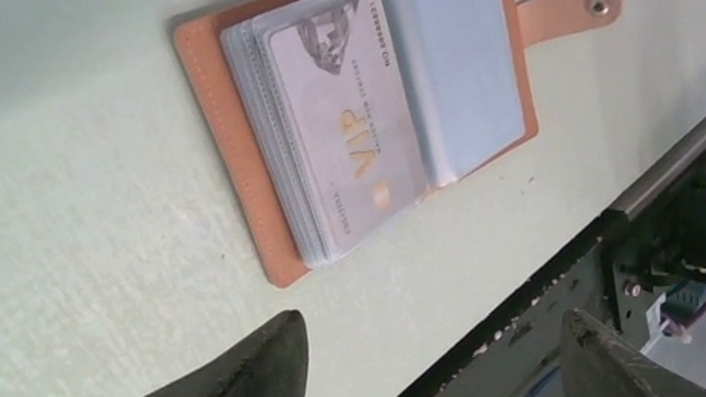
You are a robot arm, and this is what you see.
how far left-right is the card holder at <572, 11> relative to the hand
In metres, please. 0.067 metres right
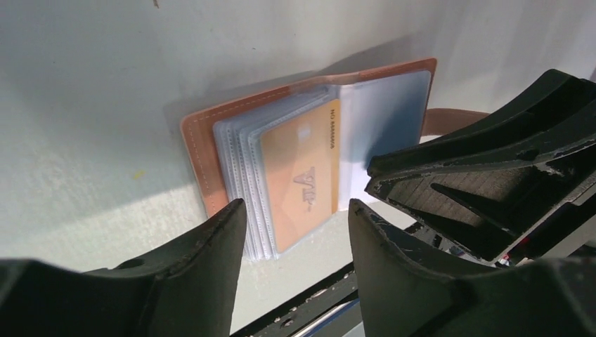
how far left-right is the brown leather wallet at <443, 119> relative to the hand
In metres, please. 0.120 metres right
